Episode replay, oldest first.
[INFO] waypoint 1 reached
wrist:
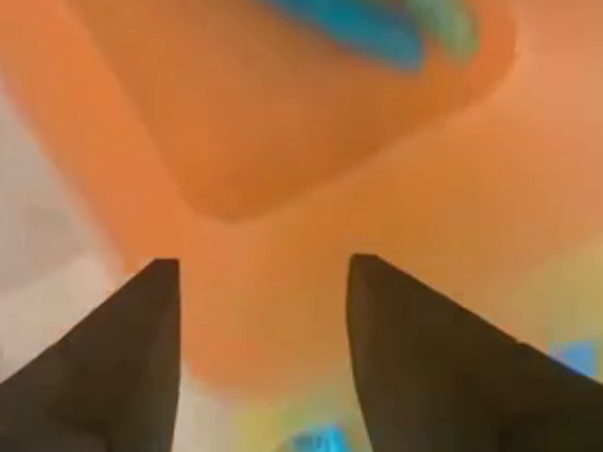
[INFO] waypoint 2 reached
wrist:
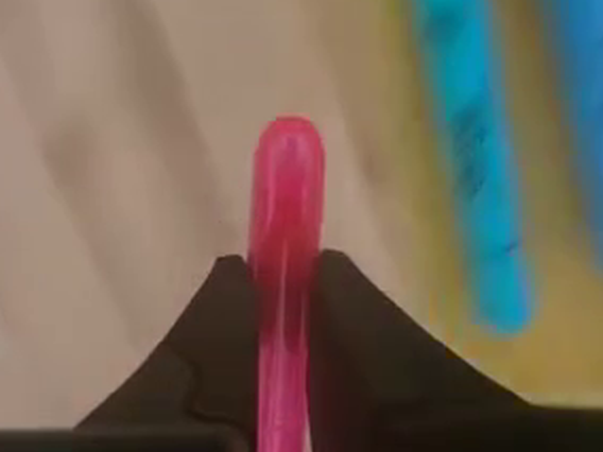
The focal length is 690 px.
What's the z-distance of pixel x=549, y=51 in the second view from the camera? Close to 19.6cm.
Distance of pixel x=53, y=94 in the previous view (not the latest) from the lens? I'd estimate 17.8cm.
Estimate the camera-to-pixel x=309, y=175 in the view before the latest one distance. 20.5cm, roughly.
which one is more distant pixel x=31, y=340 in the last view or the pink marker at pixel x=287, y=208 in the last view The more distant is pixel x=31, y=340 in the last view.
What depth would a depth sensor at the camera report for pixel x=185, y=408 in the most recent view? The camera is 6.1cm from pixel x=185, y=408 in the most recent view.
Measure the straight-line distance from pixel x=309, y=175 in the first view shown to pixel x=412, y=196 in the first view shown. 3.0cm or so.
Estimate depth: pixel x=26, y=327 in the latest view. I'd estimate 24.1cm.
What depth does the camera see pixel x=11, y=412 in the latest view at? That's 25.6cm.
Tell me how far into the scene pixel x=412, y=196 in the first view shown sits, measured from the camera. Looks like 20.2cm.
